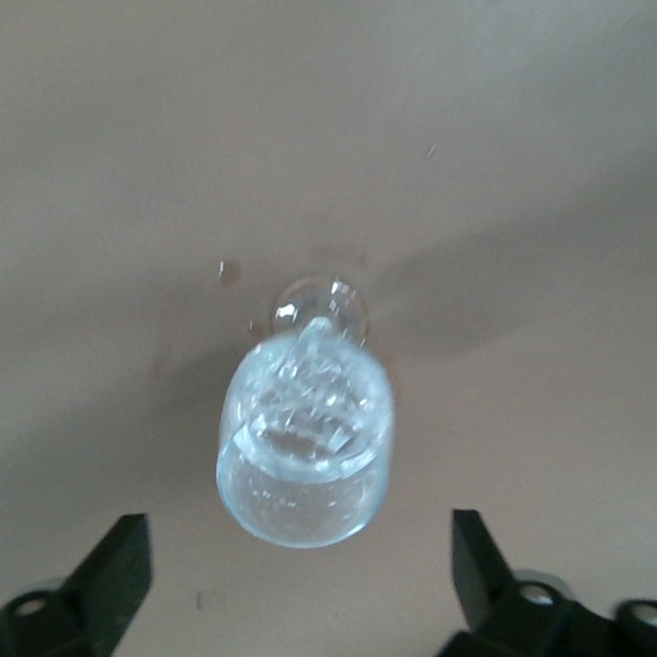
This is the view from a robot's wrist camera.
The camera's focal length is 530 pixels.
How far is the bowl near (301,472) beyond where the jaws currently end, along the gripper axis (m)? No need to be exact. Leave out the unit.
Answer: 0.07
